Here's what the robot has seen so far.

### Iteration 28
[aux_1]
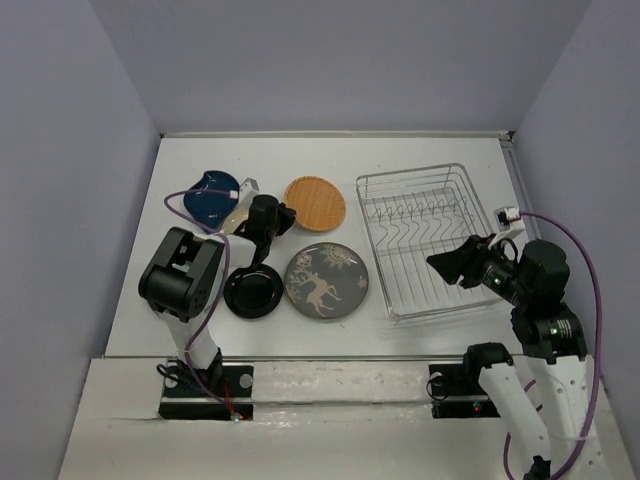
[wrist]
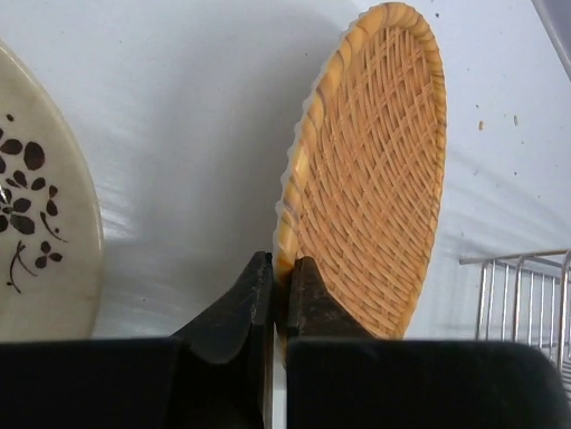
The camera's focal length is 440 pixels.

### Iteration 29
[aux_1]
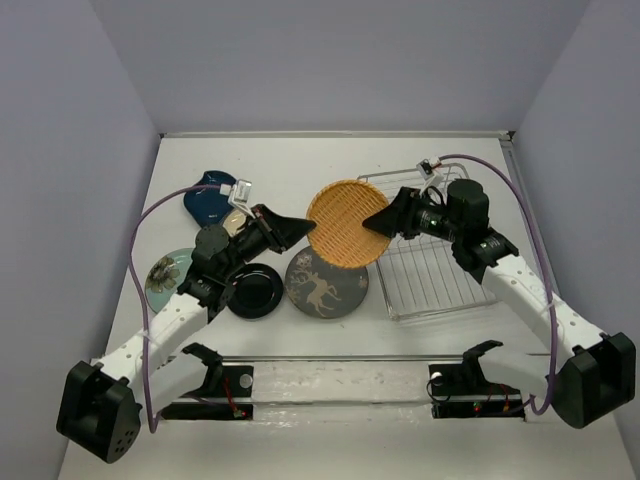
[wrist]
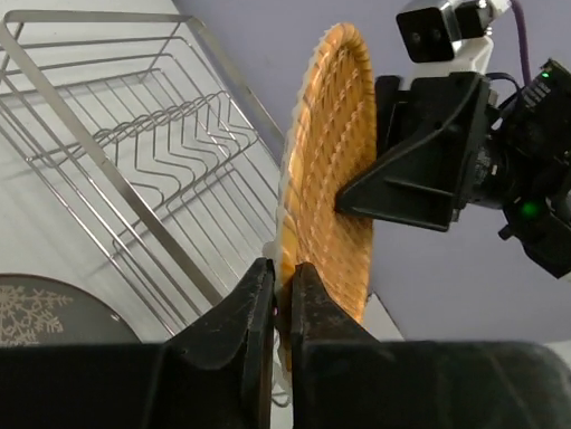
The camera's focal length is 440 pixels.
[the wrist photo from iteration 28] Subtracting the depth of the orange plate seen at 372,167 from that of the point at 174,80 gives -0.05 m.
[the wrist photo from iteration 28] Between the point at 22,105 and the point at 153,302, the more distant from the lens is the point at 153,302.
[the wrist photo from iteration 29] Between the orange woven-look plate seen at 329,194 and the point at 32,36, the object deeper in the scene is the point at 32,36.
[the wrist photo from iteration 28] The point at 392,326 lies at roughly 0.24 m from the camera.
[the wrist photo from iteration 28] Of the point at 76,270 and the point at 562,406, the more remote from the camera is the point at 76,270.
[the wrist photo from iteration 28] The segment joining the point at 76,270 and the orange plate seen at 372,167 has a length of 0.14 m.
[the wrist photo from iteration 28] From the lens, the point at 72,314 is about 0.13 m away.
